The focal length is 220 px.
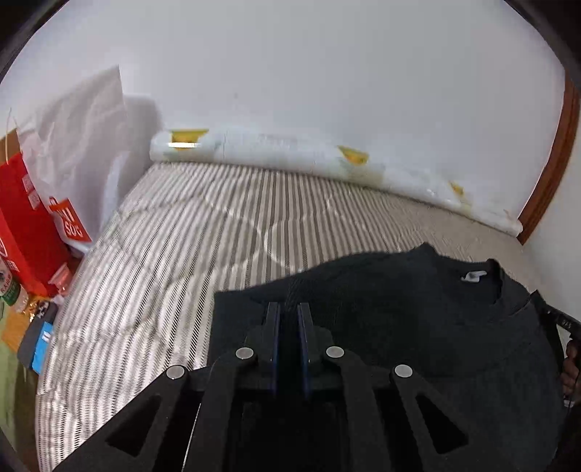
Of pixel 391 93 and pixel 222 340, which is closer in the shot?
pixel 222 340

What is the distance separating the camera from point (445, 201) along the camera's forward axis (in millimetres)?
324

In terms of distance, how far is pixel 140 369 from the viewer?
0.104 m

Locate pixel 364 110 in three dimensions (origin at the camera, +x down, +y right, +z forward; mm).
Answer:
(-216, 116, 281)

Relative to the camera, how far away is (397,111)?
276 mm

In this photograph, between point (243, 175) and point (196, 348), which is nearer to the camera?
point (196, 348)

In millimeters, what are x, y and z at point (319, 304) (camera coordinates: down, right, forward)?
(35, 20, 141)

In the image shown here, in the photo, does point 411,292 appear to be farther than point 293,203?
No

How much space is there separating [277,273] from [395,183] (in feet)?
0.816

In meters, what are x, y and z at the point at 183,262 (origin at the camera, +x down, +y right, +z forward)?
(0.010, -0.087, 0.169)

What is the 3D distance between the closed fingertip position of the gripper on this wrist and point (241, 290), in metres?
0.039

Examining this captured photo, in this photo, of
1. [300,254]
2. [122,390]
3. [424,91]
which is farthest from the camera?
[424,91]

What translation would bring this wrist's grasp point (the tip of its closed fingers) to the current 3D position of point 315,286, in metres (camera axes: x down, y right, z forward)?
(-0.010, 0.018, 0.019)

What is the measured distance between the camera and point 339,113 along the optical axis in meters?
0.287

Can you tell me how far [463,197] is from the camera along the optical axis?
0.328 metres

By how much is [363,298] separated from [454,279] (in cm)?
14.0

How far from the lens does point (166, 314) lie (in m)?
0.136

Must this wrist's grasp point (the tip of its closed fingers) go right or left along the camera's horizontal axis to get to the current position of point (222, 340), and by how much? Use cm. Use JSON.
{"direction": "left", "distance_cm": 3.9}

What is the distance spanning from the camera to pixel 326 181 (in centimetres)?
30.3

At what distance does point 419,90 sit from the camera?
24.4 centimetres

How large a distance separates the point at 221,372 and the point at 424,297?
172 mm

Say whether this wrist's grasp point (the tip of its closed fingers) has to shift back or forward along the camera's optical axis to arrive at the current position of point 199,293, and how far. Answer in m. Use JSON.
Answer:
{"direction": "forward", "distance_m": 0.023}

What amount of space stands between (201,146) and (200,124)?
0.213ft

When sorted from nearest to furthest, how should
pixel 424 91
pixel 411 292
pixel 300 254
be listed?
pixel 411 292 → pixel 300 254 → pixel 424 91

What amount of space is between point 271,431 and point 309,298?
0.282 feet

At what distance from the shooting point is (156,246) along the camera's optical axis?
174mm

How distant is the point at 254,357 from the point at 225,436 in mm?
36
